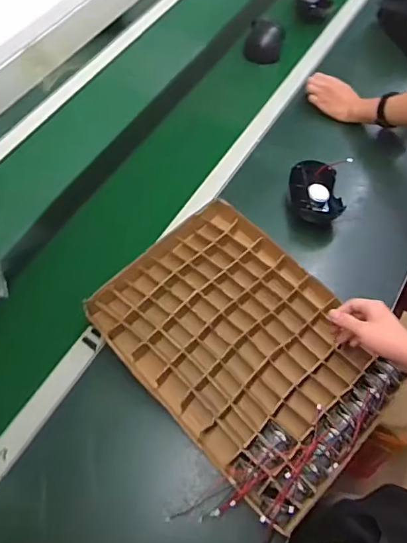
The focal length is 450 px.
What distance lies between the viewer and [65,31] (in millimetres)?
438

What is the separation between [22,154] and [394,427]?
3.372ft

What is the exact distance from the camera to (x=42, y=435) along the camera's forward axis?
76.3 cm

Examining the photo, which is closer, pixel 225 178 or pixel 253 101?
pixel 225 178

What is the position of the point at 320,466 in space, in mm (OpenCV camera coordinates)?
(171, 277, 670)

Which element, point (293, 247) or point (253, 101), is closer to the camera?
point (293, 247)

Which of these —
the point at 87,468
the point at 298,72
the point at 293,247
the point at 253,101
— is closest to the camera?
the point at 87,468

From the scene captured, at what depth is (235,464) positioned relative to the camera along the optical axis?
69.1 cm

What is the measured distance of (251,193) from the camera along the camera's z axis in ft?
3.032

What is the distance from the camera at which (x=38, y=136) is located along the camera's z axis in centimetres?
105.3

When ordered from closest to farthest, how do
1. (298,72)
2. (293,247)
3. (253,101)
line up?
(293,247), (298,72), (253,101)

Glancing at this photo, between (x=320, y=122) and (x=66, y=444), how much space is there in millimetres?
826

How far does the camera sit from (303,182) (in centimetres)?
85.4

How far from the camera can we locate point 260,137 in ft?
3.203

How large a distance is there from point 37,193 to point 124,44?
0.445 m

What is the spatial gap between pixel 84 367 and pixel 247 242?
35.1 cm

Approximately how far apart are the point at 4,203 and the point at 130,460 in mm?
604

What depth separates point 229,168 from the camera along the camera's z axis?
37.21 inches

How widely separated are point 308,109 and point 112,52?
1.703 feet

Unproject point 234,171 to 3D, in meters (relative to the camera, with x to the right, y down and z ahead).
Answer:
(0.067, -0.214, 0.941)

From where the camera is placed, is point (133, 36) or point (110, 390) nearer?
point (110, 390)

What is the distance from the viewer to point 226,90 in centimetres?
114.9

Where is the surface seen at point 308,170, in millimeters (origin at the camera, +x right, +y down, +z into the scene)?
(206, -199, 853)
